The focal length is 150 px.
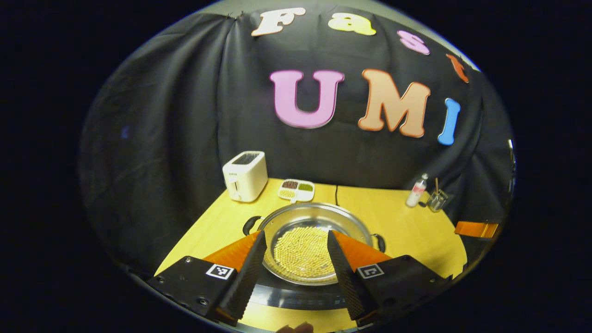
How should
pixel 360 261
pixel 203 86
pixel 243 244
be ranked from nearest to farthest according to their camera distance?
1. pixel 360 261
2. pixel 243 244
3. pixel 203 86

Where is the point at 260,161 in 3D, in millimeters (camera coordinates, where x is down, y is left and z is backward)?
(-40, 148, -593)

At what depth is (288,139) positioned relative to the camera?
0.631 metres

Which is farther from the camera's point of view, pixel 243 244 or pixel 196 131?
pixel 196 131

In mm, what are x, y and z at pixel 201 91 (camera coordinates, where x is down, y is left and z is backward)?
(-404, 430, -477)

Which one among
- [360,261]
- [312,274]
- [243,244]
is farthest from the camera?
[312,274]

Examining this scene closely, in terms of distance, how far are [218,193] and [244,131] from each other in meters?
0.395

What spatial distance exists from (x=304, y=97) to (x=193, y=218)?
2.689ft

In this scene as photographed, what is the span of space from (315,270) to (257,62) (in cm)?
84.4

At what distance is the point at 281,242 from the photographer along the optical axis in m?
0.328

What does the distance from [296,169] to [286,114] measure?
292 millimetres

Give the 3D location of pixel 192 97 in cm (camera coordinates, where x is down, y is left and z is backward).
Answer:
(-36.1, 45.3, -45.2)

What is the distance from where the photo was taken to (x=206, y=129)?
1.871 feet

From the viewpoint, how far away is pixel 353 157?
61.7 cm

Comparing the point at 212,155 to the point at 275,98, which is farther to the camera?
the point at 212,155

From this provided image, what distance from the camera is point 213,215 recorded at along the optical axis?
0.460 metres

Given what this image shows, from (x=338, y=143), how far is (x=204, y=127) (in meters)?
0.611

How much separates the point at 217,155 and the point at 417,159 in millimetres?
1000

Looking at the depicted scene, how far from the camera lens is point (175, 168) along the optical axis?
18.62 inches

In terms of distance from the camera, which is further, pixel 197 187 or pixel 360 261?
pixel 197 187

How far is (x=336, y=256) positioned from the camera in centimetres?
9.8

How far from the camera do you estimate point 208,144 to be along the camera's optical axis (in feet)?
1.987

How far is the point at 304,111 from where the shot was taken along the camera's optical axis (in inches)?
21.94
